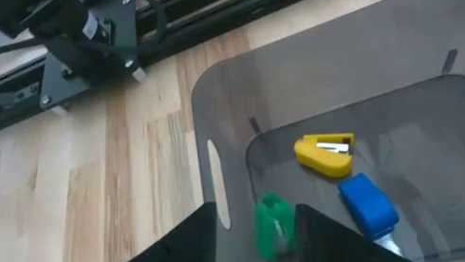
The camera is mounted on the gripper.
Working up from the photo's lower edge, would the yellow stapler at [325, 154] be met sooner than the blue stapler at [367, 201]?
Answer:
no
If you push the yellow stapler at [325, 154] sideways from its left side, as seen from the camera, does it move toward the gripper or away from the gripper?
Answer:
away from the gripper
